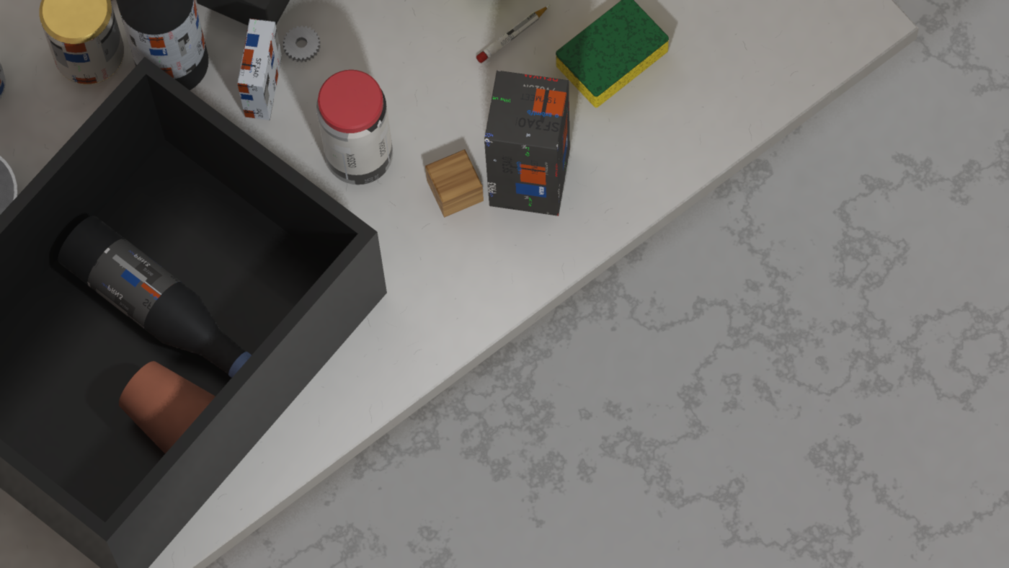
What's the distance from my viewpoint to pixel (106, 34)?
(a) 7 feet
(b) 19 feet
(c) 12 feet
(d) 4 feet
c
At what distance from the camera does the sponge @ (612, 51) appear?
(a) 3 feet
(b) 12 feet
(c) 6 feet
b
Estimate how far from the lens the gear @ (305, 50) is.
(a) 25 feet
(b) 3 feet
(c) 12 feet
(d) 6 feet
c
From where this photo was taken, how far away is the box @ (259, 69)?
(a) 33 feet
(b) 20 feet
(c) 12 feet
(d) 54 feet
c
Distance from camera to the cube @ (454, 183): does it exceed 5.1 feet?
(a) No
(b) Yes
b
